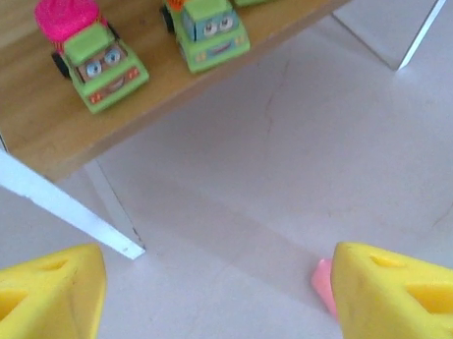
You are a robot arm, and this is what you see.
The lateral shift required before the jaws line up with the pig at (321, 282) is 7.3 cm to the right.
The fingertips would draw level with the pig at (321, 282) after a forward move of 11.9 cm.
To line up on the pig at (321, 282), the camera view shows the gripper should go down.
